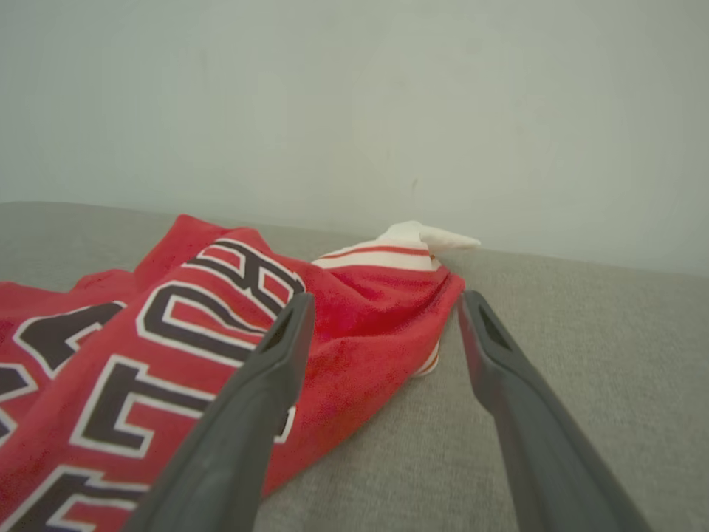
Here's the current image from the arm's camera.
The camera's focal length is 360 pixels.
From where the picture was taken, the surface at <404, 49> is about 16 inches away.
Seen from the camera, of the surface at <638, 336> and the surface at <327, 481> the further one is the surface at <638, 336>.
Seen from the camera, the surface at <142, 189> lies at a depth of 26 inches.
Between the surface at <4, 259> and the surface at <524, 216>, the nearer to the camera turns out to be the surface at <4, 259>.
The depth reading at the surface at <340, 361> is 6 inches.
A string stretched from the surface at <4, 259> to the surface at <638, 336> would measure 18 inches.
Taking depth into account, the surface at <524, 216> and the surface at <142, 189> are 24 inches apart.
